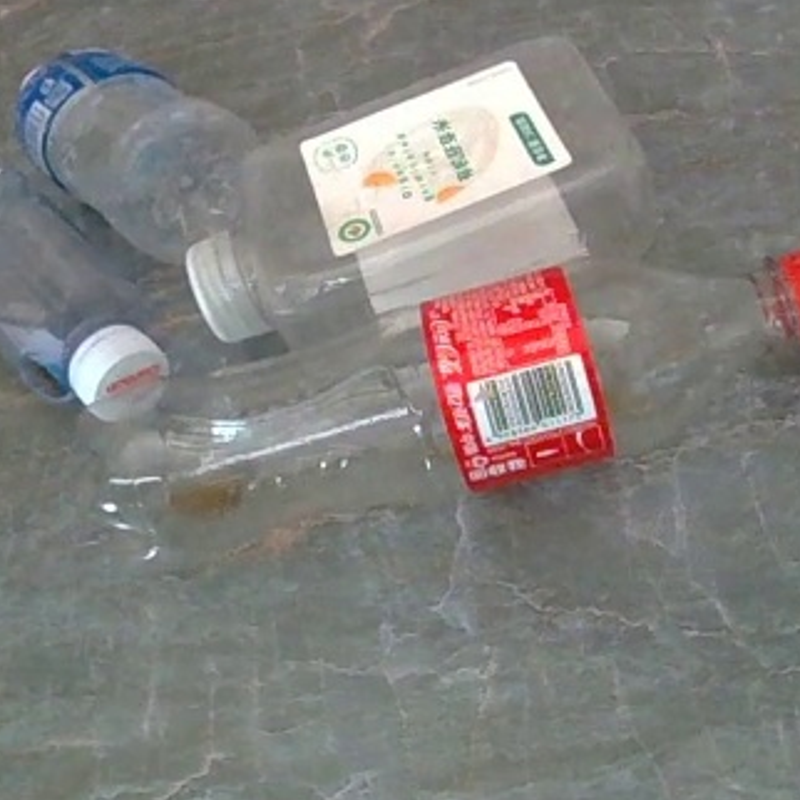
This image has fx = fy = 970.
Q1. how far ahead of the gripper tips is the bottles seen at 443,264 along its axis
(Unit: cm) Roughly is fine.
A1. 23 centimetres

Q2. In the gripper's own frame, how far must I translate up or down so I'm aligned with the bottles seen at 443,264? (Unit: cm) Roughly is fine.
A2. down by 7 centimetres

